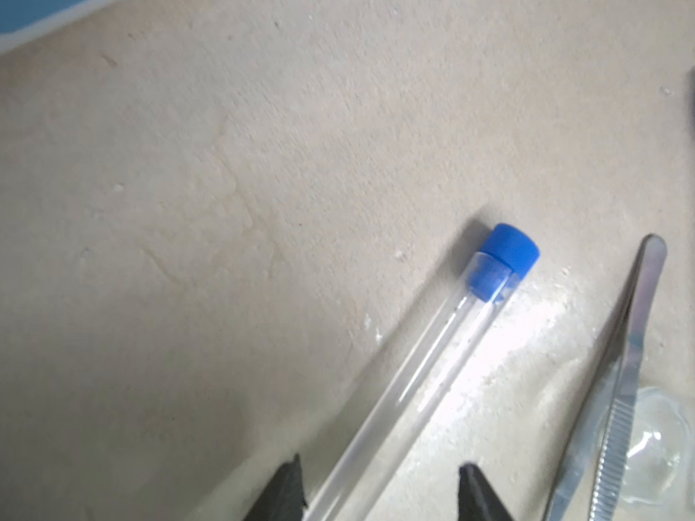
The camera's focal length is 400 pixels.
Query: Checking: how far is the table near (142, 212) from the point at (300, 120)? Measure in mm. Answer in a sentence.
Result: As the crow flies, the table near (142, 212) to the point at (300, 120) is 47 millimeters.
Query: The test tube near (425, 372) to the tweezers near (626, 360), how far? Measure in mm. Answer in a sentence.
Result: The actual distance between the test tube near (425, 372) and the tweezers near (626, 360) is close to 78 millimeters.
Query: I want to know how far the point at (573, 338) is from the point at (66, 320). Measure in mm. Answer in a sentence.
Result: The distance from the point at (573, 338) to the point at (66, 320) is 151 millimeters.
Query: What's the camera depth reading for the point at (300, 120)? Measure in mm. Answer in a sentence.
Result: The photo places the point at (300, 120) at a depth of 114 millimeters.
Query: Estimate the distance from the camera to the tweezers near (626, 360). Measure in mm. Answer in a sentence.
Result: From the viewpoint of this photo, the tweezers near (626, 360) are 136 millimeters away.
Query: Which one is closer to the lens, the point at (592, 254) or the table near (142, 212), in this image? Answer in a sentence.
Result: Of the two, the point at (592, 254) and the table near (142, 212), the one nearest the camera is the table near (142, 212).
